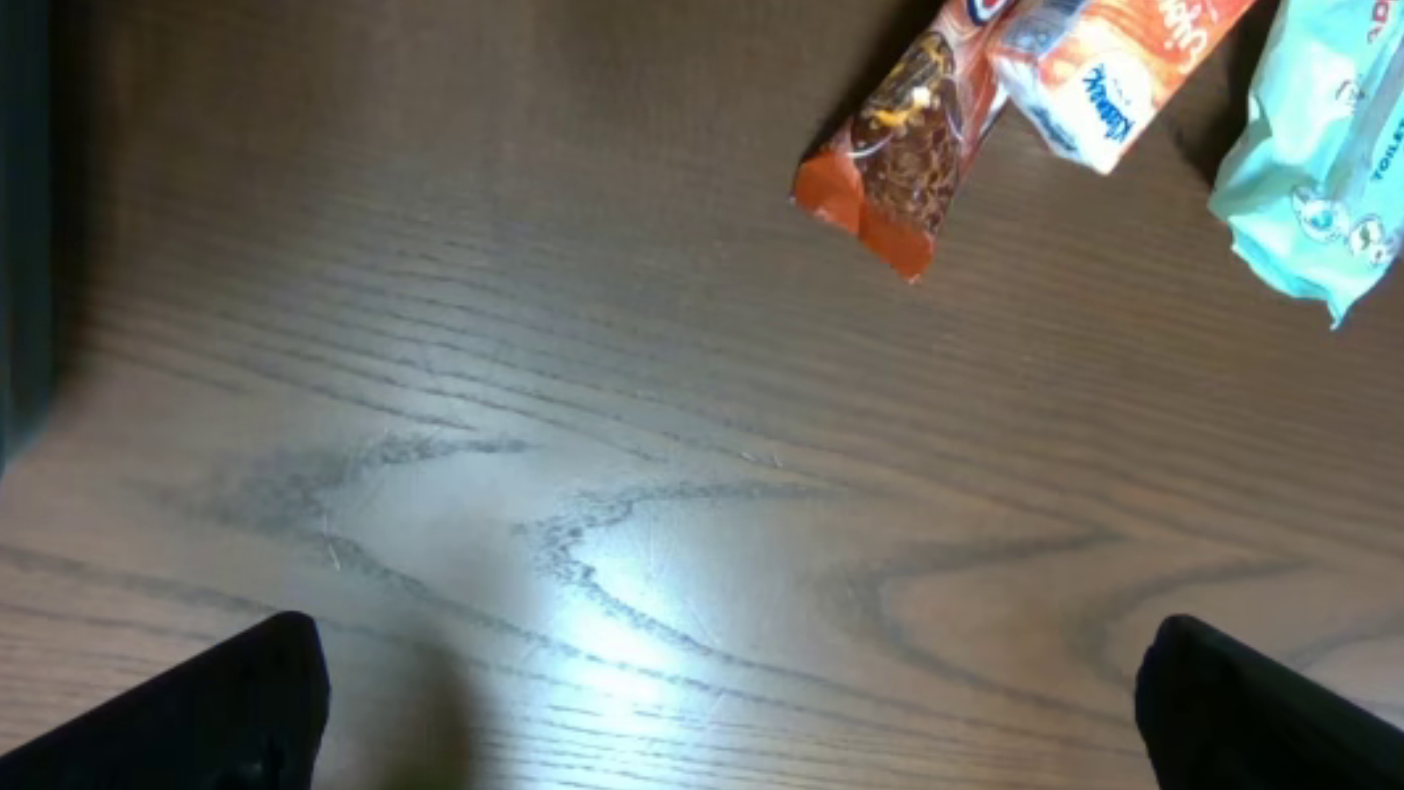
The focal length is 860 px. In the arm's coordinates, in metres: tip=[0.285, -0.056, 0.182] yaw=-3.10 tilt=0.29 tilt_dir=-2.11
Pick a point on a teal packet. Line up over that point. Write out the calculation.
Teal packet: pixel (1397, 19)
Spot straight below the gripper: (632, 336)
Offset right in the picture ≈ 0.225 m
Offset up in the picture ≈ 0.101 m
Picture right, in the arm's axes = (cos(yaw), sin(yaw)) = (cos(-3.10), sin(-3.10)) = (-0.999, -0.042)
Picture up, in the arm's axes = (-sin(yaw), cos(yaw)) = (0.042, -0.999)
Move = offset right × picture right + offset up × picture up = 0.225 × (-0.999, -0.042) + 0.101 × (0.042, -0.999) = (-0.221, -0.110) m
New position = tip + move = (0.285, -0.056) + (-0.221, -0.110) = (0.064, -0.166) m
Length of the move = √((-0.221)² + (-0.110)²) = 0.247 m
Already lined up (within 0.02 m)? 0.247 ≥ 0.02, so no
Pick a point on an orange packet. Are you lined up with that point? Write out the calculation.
Orange packet: pixel (1128, 14)
Spot straight below the gripper: (632, 336)
Offset right in the picture ≈ 0.134 m
Offset up in the picture ≈ 0.098 m
Picture right, in the arm's axes = (cos(yaw), sin(yaw)) = (cos(-3.10), sin(-3.10)) = (-0.999, -0.042)
Picture up, in the arm's axes = (-sin(yaw), cos(yaw)) = (0.042, -0.999)
Move = offset right × picture right + offset up × picture up = 0.134 × (-0.999, -0.042) + 0.098 × (0.042, -0.999) = (-0.130, -0.104) m
New position = tip + move = (0.285, -0.056) + (-0.130, -0.104) = (0.155, -0.160) m
Length of the move = √((-0.130)² + (-0.104)²) = 0.166 m
Lined up (within 0.02 m)? 0.166 ≥ 0.02, so no
